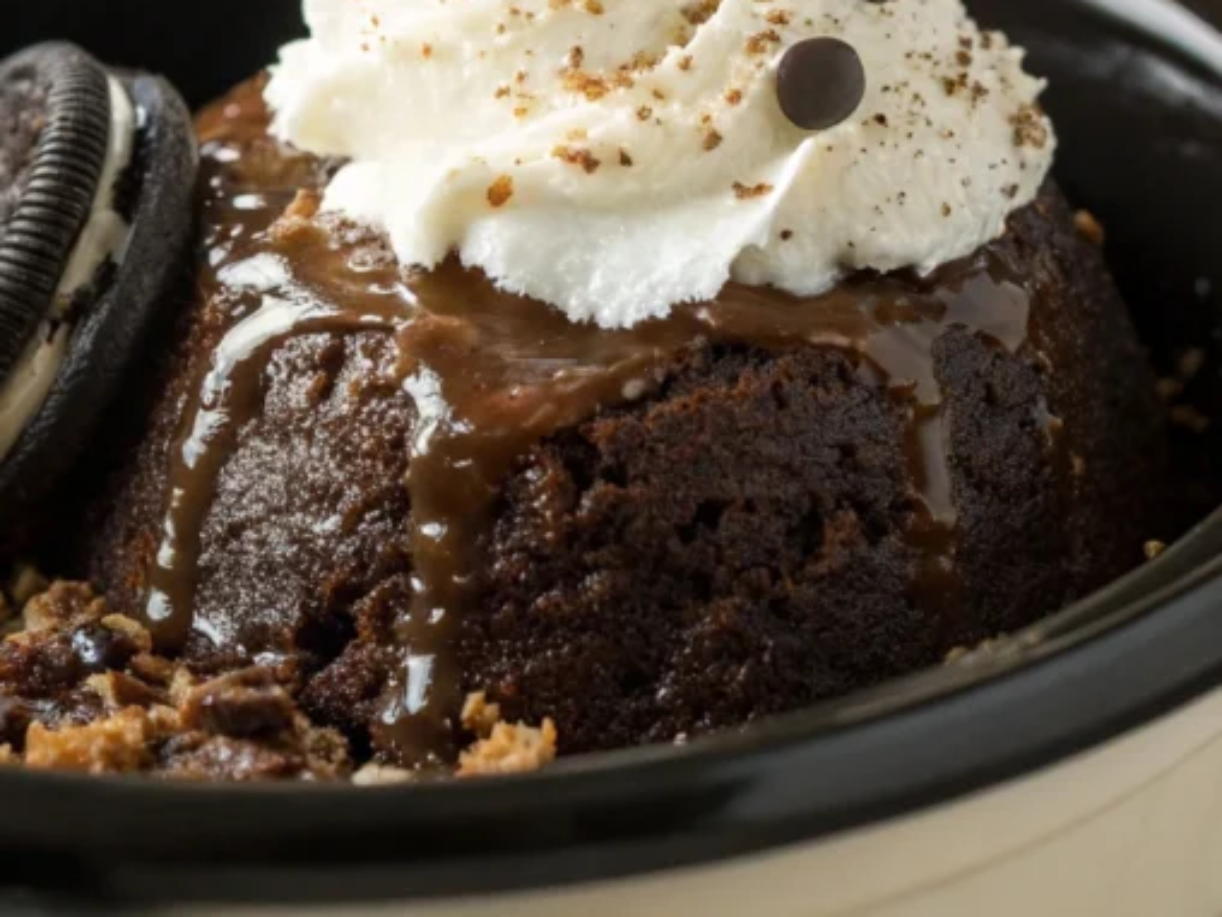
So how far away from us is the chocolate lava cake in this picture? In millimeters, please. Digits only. 310
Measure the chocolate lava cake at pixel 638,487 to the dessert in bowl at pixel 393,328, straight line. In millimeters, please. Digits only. 23
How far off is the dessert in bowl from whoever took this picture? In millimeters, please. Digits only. 316
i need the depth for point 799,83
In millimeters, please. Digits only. 314
